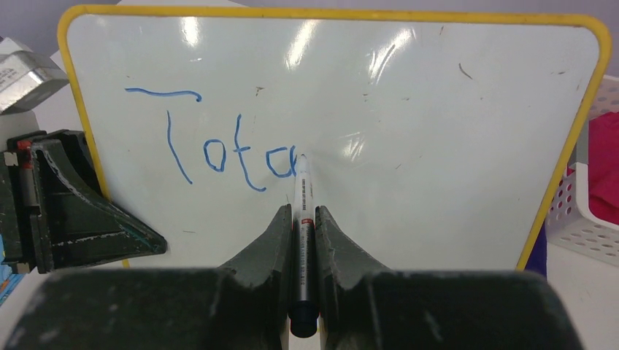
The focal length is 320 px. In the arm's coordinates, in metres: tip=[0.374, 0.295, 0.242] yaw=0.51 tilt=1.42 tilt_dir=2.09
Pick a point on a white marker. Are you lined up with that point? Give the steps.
White marker: at (303, 187)
Where the gripper would land if lowered vertically: (304, 211)
Gap right in the image ≈ -0.001 m
Gap up in the image ≈ 0.015 m
Image right, in the arm's axes = (cos(yaw), sin(yaw)) = (cos(0.51), sin(0.51)) = (0.873, 0.488)
Image up, in the arm's axes = (-sin(yaw), cos(yaw)) = (-0.488, 0.873)
Move = gap right × image right + gap up × image up = -0.001 × (0.873, 0.488) + 0.015 × (-0.488, 0.873) = (-0.008, 0.013) m
New position = tip + move = (0.374, 0.295) + (-0.008, 0.013) = (0.366, 0.308) m
Length of the move = √((-0.008)² + 0.013²) = 0.015 m
Lined up (within 0.02 m)? 0.015 < 0.02, so yes
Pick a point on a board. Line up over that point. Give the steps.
Board: at (438, 138)
Where the gripper would land if lowered vertically: (304, 211)
Gap right in the image ≈ 0.096 m
Gap up in the image ≈ 0.080 m
Image right, in the arm's axes = (cos(yaw), sin(yaw)) = (cos(0.51), sin(0.51)) = (0.873, 0.488)
Image up, in the arm's axes = (-sin(yaw), cos(yaw)) = (-0.488, 0.873)
Move = gap right × image right + gap up × image up = 0.096 × (0.873, 0.488) + 0.080 × (-0.488, 0.873) = (0.045, 0.117) m
New position = tip + move = (0.374, 0.295) + (0.045, 0.117) = (0.419, 0.412) m
Length of the move = √(0.045² + 0.117²) = 0.125 m
Lined up before moving (within 0.02 m)? 0.125 ≥ 0.02, so no
